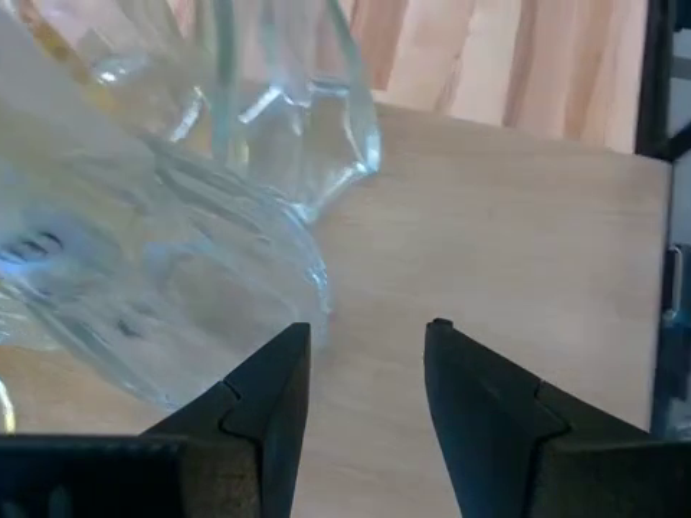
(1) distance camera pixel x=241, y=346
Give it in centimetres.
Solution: About 15.9 cm.
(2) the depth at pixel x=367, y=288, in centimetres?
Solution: Maybe 16.5 cm.
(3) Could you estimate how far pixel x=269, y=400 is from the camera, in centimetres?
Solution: Close to 6.6 cm.
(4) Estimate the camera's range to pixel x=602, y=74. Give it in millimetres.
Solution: Around 357 mm.
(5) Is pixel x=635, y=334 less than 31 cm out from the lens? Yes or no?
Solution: yes
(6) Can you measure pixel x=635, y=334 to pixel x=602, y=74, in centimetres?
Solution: Close to 27.5 cm.
